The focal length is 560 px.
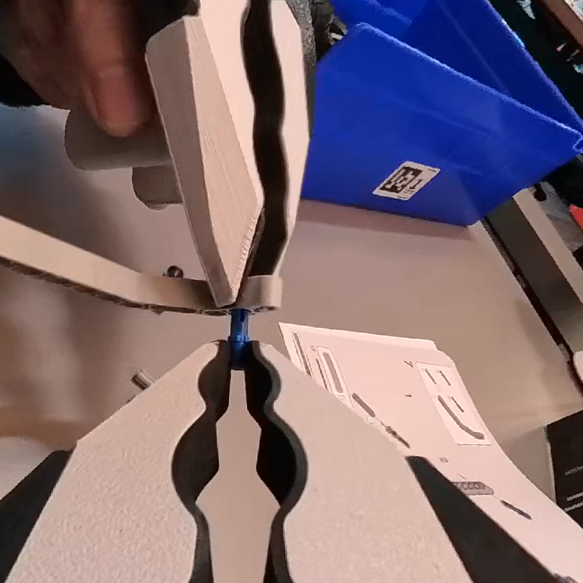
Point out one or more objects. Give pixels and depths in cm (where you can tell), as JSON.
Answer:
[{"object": "grey beam", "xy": [79, 265], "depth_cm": 12.6}, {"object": "blue pin", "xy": [238, 334]}]

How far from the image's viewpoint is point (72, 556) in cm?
6.7

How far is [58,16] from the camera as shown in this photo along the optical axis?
7.25 inches

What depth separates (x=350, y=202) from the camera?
39.1 centimetres

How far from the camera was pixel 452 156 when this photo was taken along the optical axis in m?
0.390

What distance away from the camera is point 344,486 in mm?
84
